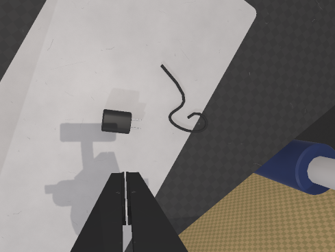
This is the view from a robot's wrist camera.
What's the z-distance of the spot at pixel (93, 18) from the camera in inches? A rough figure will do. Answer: About 12 inches.
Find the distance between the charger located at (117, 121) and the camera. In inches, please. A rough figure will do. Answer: Maybe 12 inches.
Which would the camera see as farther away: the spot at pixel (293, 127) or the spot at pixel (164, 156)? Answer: The spot at pixel (293, 127) sits farther back.
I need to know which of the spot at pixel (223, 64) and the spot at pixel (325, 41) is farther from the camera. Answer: The spot at pixel (325, 41) is deeper.
